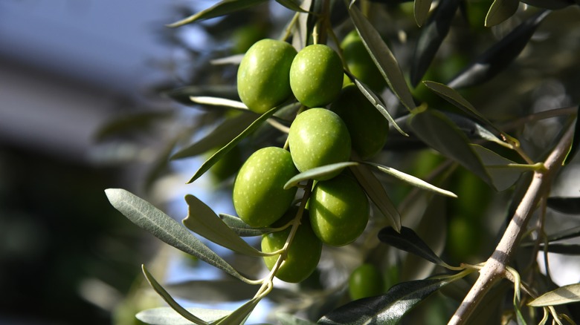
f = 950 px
The olive with white speckles at (264, 187) has a depth from the camera of 26.5 cm.
The estimated depth of the cluster of green olives from the camera is 26.0 cm.
The vector from the olive with white speckles at (264, 187) to the spot at (261, 204) has a length of 0.5 cm.
Looking through the camera, the olive fruit stem at (286, 245) is about 26.6 cm away.
